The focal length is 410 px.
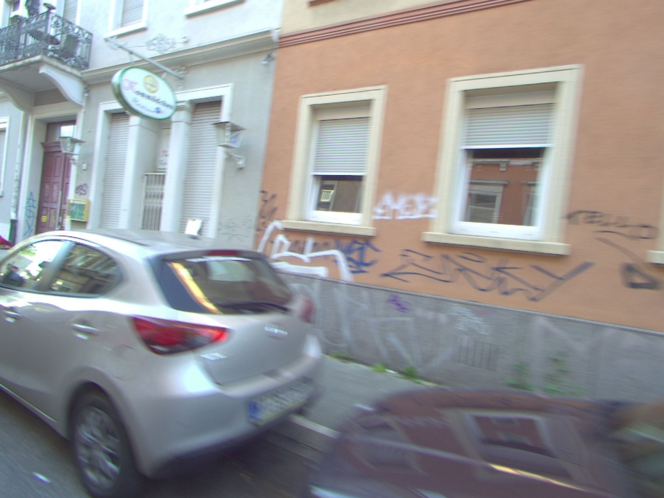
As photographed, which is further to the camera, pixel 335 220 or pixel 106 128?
pixel 106 128

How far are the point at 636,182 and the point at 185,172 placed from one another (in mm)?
6855

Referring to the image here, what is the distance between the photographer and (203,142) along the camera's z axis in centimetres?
758

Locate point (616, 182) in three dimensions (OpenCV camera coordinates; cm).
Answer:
(289, -65, 424)

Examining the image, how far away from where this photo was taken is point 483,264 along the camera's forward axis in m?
4.82

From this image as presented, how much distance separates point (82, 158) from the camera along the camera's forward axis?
9.20 metres

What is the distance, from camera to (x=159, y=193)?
28.1ft

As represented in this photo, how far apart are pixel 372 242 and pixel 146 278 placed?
139 inches

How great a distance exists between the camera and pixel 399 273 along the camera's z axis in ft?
17.4

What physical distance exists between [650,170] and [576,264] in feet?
3.58

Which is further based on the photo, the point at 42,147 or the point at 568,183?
the point at 42,147

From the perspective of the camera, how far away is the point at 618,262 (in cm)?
421

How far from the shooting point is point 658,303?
159 inches

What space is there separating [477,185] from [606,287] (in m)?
3.95

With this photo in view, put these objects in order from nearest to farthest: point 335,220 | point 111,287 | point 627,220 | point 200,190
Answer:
point 111,287
point 627,220
point 335,220
point 200,190

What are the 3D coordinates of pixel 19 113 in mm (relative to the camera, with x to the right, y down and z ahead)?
(-8389, -3510, 10906)

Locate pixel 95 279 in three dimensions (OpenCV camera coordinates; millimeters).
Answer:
(-1746, 215, 2984)

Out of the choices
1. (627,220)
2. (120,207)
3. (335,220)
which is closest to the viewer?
(627,220)

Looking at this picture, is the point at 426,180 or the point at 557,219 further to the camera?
the point at 426,180

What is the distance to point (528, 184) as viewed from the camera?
9.43 metres

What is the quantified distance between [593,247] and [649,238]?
0.47m

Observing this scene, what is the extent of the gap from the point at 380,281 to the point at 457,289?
987mm

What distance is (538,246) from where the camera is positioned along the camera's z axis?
4.50 m
